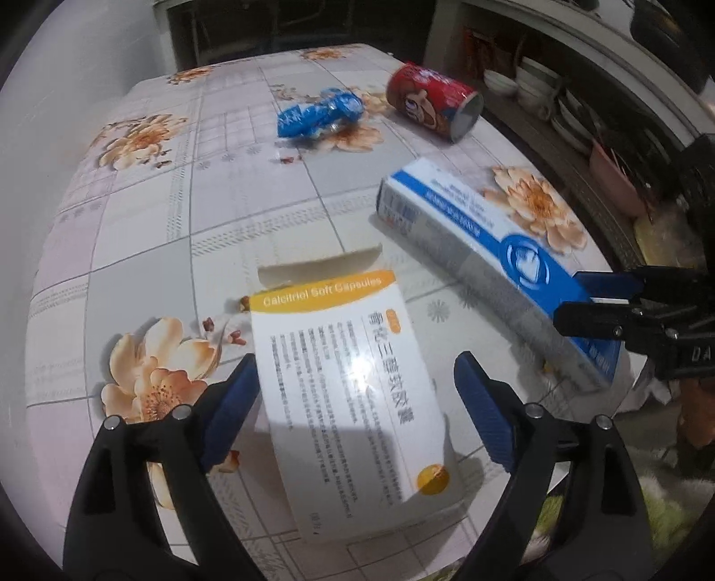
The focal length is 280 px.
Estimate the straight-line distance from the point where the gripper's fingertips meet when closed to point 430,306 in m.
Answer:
0.058

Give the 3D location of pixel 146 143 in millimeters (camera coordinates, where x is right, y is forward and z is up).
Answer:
(-254, 221, 169)

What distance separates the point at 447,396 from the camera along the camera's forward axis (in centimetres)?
13.7

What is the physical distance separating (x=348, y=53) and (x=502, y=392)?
2.003 feet

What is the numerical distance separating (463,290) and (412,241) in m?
0.047

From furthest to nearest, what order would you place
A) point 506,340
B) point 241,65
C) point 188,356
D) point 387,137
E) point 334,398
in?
point 241,65
point 387,137
point 506,340
point 188,356
point 334,398

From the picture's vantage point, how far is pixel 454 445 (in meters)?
0.123

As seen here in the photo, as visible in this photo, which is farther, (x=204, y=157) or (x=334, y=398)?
(x=204, y=157)

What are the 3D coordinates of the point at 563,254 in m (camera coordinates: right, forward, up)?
(0.185, 0.197, 0.028)

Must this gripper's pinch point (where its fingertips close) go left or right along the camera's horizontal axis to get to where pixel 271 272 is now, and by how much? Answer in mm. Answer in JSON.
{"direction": "left", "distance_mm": 43}

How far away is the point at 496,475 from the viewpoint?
114 millimetres

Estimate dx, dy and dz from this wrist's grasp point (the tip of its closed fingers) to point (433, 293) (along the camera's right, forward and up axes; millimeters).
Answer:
(47, 36, 30)

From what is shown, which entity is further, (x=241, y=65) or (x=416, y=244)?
(x=241, y=65)

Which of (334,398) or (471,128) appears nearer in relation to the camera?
(334,398)

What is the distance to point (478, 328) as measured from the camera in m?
0.158

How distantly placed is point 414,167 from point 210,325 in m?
0.161

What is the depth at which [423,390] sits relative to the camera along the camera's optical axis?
104mm

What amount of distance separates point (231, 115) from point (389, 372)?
0.321 m

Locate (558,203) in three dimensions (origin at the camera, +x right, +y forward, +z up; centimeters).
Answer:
(21.9, 23.1, 8.9)

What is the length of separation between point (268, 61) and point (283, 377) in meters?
0.556

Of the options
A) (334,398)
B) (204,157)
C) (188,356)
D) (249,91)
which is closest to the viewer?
(334,398)

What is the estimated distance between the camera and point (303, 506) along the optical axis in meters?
0.076

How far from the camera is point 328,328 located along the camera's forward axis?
11.3cm

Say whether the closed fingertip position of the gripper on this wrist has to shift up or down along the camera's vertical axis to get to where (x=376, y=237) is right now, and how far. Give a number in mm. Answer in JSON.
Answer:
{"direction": "up", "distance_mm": 66}

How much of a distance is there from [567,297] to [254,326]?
6.82 inches

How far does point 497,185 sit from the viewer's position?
0.229 m

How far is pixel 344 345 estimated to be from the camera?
110 mm
